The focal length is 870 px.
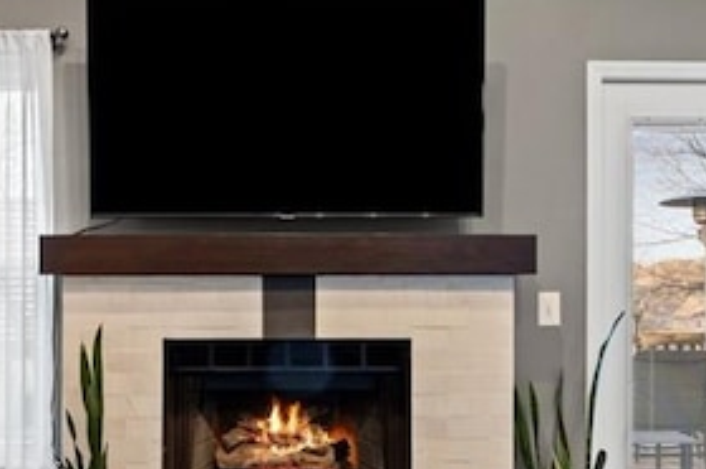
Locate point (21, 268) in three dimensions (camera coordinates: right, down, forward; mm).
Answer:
(-1124, 117, 2850)

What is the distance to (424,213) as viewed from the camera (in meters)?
2.94

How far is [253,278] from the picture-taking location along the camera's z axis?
9.57 feet

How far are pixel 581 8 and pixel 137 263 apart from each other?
1.80 meters

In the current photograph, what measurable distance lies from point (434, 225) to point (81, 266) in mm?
1228

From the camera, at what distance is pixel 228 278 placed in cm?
291

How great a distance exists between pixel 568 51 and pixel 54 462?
7.56 feet

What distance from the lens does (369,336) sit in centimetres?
294

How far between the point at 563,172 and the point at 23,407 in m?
2.05

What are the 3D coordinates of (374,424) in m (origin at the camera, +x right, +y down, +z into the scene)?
(0.07, 0.68, 3.07)

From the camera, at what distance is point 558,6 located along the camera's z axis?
126 inches

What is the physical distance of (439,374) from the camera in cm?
294

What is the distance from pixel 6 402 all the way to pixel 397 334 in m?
1.34

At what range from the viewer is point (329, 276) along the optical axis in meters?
2.90

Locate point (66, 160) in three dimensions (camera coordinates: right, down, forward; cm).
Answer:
(-101, -26, 300)

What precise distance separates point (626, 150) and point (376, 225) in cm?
94

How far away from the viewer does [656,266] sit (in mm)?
3216

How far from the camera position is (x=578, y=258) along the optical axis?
3.16m
